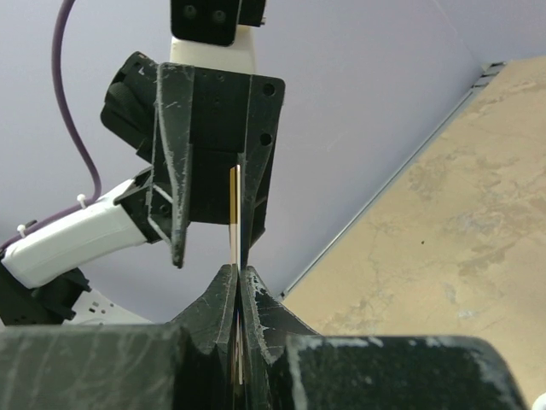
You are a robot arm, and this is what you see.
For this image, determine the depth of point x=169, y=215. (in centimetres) 23.1 cm
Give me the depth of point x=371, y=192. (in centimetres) 85.5 cm
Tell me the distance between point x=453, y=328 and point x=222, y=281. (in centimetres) 43.0 cm
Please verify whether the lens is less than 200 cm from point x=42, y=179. yes
